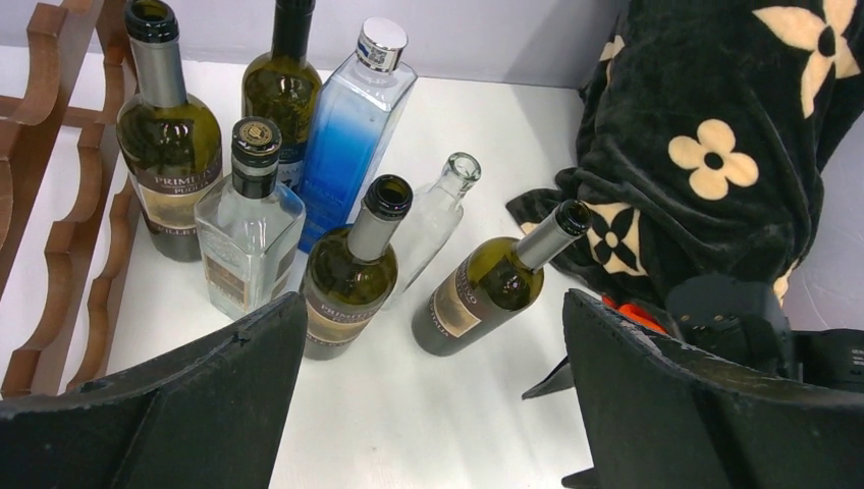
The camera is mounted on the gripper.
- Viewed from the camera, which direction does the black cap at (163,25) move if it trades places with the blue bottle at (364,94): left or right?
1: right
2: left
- 1: right
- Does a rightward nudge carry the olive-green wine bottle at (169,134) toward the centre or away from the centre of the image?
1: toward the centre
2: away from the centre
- 1: toward the centre
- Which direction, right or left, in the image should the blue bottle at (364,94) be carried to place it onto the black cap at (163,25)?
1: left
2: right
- 1: left
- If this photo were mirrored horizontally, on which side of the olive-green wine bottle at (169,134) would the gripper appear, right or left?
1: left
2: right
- 1: left
